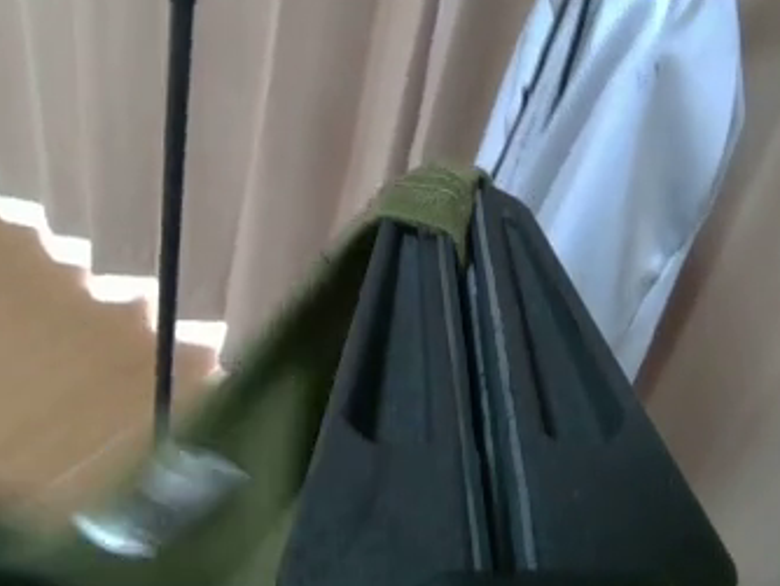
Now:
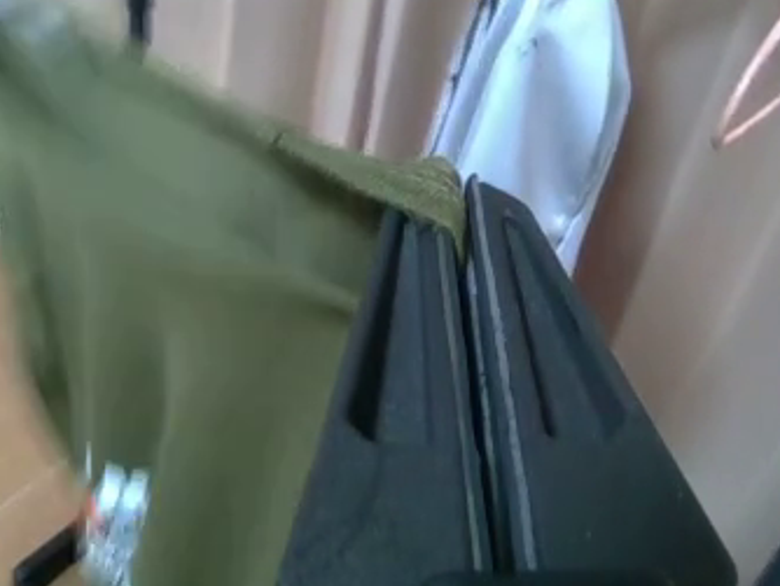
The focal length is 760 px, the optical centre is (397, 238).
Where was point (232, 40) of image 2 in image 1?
[276, 37]
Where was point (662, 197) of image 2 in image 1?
[726, 220]
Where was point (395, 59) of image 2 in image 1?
[447, 63]
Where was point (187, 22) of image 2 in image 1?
[230, 16]
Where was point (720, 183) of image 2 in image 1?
out of view
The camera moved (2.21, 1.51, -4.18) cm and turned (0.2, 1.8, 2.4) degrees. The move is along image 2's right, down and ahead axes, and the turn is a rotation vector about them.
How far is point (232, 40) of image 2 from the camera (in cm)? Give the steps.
In image 1: (276, 37)
Lens distortion: small
Without the rotation = (276, 37) rotated by (-0.2, -1.8, -2.4) degrees = (243, 44)
Parallax in x = 243 - 232 = 11 px
Pixels from centre = 243 - 397 = -154 px
Depth = (focal length × move right - pixels from centre × move ahead) / parallax = (760 × 2.21 - (-154) × (-4.18)) / 11 = (1679.6 - 643.72) / 11 = 1035.88 / 11 = 94.2 cm
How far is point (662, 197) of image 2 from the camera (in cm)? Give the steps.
In image 1: (726, 220)
Lens distortion: small
Without the rotation = (726, 220) rotated by (-0.2, -1.8, -2.4) degrees = (697, 210)
Parallax in x = 697 - 662 = 35 px
Pixels from centre = 697 - 397 = 300 px
Depth = (focal length × move right - pixels from centre × move ahead) / parallax = (760 × 2.21 - 300 × (-4.18)) / 35 = (1679.6 - (-1254)) / 35 = 2933.6 / 35 = 83.8 cm
